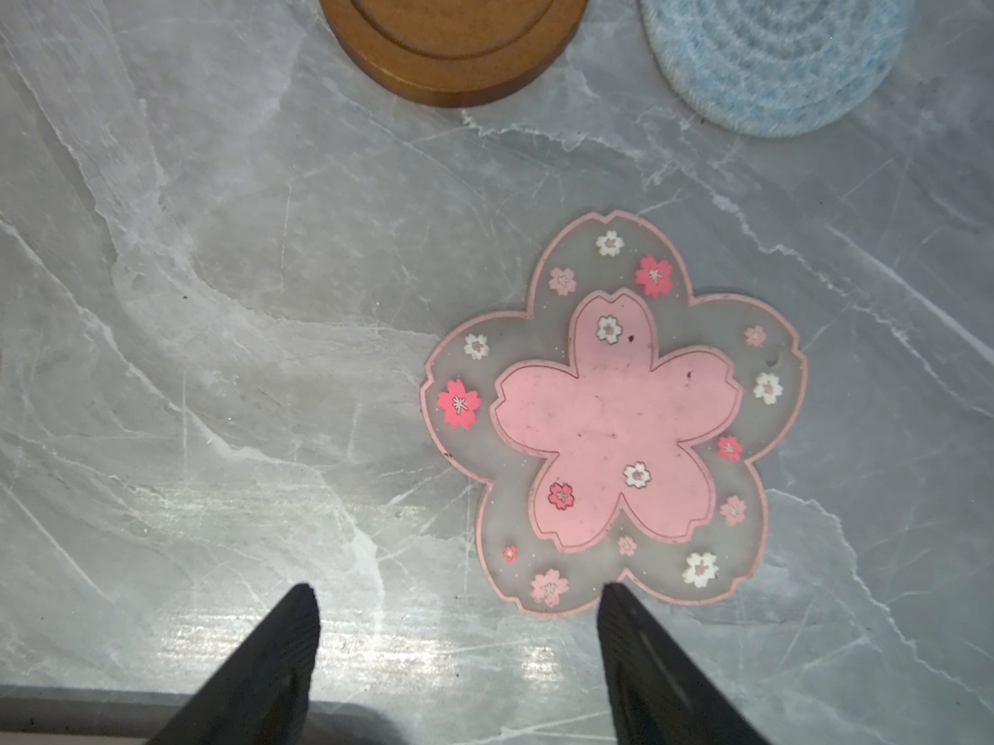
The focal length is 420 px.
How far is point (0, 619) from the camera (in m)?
0.173
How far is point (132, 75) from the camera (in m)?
0.165
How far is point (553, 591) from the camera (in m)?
0.175
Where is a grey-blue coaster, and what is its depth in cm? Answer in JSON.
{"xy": [774, 58], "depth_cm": 16.3}
